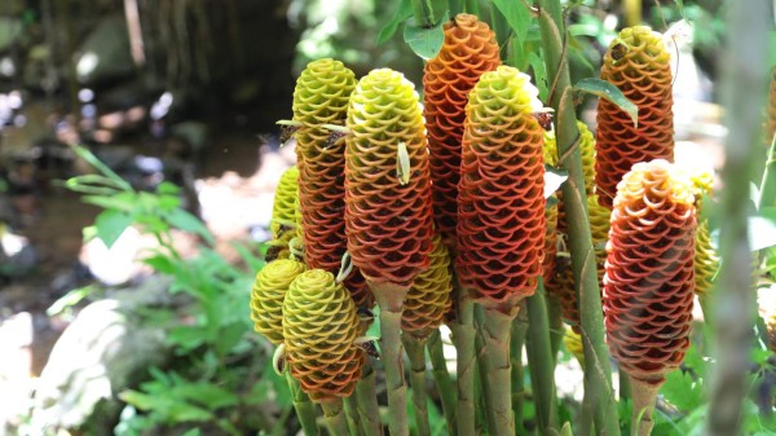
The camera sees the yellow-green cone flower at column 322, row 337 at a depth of 1.25 meters.
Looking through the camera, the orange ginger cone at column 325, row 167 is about 1.26 meters away.
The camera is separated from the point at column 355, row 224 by 1.22 meters.
